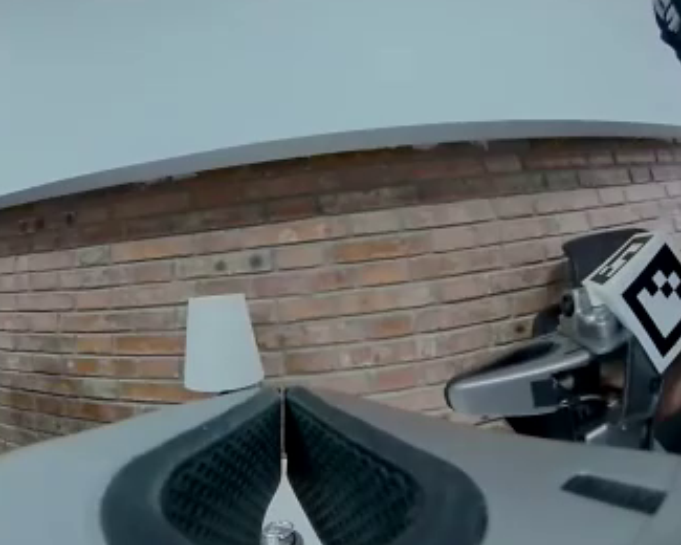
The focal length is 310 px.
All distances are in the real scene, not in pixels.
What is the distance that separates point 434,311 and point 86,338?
0.892m

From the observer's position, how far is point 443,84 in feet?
2.075

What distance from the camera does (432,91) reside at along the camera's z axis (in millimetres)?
629

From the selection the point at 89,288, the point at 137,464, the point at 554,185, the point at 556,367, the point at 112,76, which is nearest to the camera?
the point at 137,464

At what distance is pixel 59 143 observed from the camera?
0.552 metres

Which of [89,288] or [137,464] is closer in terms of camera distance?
[137,464]

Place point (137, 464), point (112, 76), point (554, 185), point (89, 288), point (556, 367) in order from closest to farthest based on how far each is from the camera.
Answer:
point (137, 464) < point (556, 367) < point (112, 76) < point (89, 288) < point (554, 185)

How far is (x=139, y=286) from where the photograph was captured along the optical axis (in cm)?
69.4

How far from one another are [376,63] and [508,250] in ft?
1.810

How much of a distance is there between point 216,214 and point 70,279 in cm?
47.1

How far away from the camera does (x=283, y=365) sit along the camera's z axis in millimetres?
710

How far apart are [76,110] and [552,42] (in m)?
1.287

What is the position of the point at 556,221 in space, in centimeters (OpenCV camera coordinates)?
(59.1, -12.5, 79.3)

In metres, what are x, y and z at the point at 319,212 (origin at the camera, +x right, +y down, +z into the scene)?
(-0.048, -0.143, 0.743)

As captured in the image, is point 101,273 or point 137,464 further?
point 101,273

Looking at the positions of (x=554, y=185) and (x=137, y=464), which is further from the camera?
(x=554, y=185)

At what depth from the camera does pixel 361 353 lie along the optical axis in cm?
72.6

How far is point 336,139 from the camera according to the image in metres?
0.639

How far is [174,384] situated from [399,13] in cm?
107.4

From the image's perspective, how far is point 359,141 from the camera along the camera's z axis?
2.181 feet

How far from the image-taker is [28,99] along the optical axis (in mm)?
545

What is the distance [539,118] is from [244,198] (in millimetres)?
740

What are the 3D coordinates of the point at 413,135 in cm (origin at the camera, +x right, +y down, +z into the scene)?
(17.2, -30.4, 67.0)
